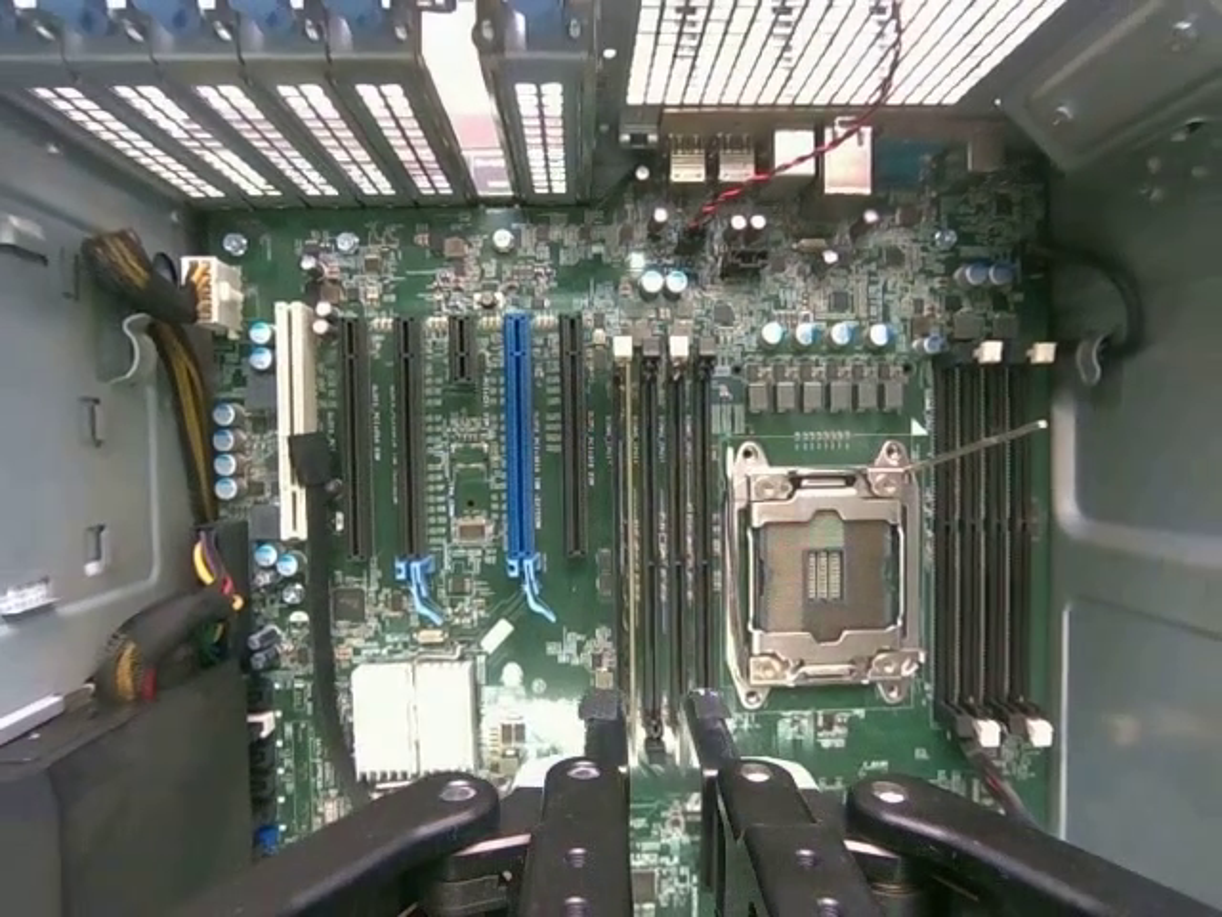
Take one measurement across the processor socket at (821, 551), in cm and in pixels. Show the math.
Real size ≈ 8.3 cm
Edges: (819, 469), (825, 683)
Size in the image = sqrt((825 - 819)^2 + (683 - 469)^2) = 214 px
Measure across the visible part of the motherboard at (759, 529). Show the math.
Real size ≈ 30.7 cm
Edges: (255, 584), (1047, 499)
Size in the image = sqrt((1047 - 255)^2 + (584 - 499)^2) = 797 px
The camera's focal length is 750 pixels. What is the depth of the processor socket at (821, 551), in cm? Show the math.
Depth = focal length * real size / size in the image = 750 * 8.3 / 214 = 29.1 cm
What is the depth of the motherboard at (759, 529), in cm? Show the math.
Depth = focal length * real size / size in the image = 750 * 30.7 / 797 = 28.9 cm
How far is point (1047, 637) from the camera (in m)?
0.298
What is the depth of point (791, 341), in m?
0.288
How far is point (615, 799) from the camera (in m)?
0.099
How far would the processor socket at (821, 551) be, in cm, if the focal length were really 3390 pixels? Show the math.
Depth = focal length * real size / size in the image = 3390 * 8.3 / 214 = 131.5 cm
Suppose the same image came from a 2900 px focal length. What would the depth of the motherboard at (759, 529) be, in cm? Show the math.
Depth = focal length * real size / size in the image = 2900 * 30.7 / 797 = 111.7 cm
